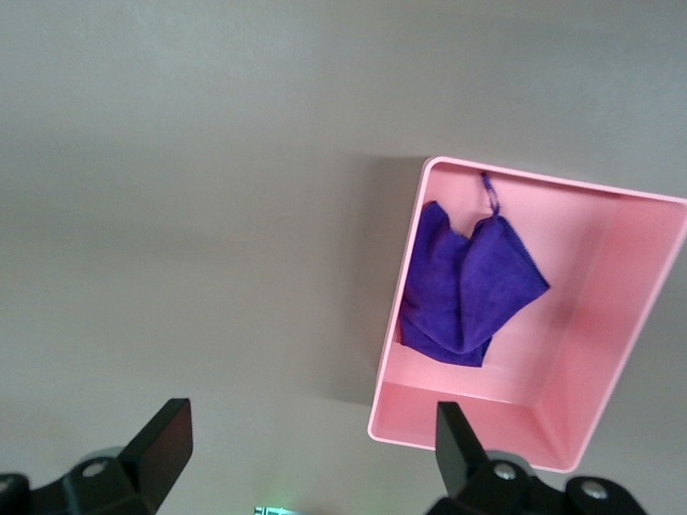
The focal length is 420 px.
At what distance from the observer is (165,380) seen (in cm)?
58.9

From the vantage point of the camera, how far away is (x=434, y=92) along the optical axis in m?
0.44

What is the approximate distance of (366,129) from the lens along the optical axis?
456 millimetres

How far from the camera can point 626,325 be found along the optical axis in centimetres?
42.6

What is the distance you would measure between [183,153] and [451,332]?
379 millimetres

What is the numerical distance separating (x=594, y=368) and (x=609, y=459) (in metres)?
0.22

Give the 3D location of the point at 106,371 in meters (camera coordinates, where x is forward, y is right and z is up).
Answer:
(0.592, -0.344, -0.162)

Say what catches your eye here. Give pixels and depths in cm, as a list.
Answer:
- pink bin (633,321): 41.7 cm
- cloth (466,284): 47.7 cm

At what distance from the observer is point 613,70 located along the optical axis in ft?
1.38

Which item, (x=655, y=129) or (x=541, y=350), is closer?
(x=655, y=129)

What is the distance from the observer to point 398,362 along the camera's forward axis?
0.55 metres

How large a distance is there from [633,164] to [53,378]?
31.81 inches

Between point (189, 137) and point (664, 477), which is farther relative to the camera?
point (664, 477)

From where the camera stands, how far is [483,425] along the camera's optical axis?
1.702 feet

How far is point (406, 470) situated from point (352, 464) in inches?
3.17

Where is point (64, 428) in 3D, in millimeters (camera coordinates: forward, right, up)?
(634, -434, -262)

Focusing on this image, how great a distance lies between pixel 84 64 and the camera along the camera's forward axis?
453 mm
